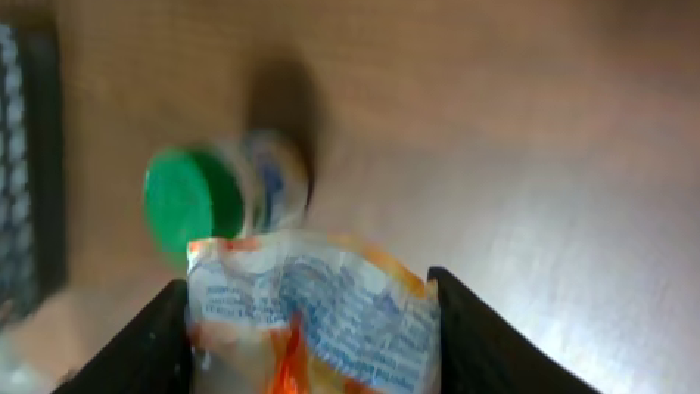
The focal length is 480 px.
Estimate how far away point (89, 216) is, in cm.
52.2
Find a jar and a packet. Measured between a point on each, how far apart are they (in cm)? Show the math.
Jar: at (226, 189), depth ≈ 25.3 cm
Packet: at (314, 316), depth ≈ 7.8 cm
Offset across the image ≈ 4.1 cm
Depth offset = 25.3 - 7.8 = 17.5 cm
Total distance = √(offset across the image² + depth offset²) = √(4.1² + 17.5²) = 18.0 cm
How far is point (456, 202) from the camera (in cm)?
24.8
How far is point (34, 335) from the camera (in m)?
0.678
